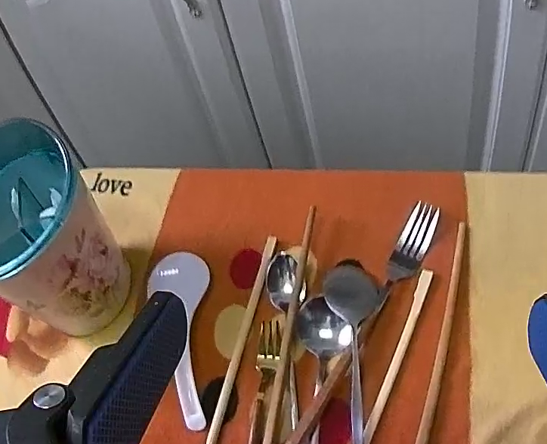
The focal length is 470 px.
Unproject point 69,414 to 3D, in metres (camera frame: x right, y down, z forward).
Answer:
(-0.040, 0.037, 0.078)

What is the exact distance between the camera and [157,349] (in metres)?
0.104

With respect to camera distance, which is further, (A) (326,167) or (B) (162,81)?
(A) (326,167)

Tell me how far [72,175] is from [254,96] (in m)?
0.462

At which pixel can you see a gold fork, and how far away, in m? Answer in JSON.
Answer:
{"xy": [267, 355], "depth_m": 0.320}

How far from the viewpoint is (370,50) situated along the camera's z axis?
0.591m

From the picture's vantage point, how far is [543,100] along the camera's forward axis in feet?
1.893

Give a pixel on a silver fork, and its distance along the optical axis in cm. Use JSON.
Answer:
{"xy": [411, 242], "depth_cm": 34.4}

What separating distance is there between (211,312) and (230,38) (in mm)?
438

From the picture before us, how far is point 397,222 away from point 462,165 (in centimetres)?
43.7

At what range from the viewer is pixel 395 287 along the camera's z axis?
32.9cm

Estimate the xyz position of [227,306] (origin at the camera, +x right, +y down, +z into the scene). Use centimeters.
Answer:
(-3.6, 6.4, 35.4)

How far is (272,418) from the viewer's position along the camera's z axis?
285 millimetres

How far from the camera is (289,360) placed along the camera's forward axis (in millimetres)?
311

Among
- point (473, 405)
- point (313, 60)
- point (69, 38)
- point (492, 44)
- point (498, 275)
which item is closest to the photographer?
point (473, 405)

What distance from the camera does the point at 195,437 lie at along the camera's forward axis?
0.297 meters

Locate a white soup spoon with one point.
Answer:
(180,287)

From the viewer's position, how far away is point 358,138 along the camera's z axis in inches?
28.97

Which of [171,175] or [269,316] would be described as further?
[171,175]

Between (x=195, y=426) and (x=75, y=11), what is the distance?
2.109 ft
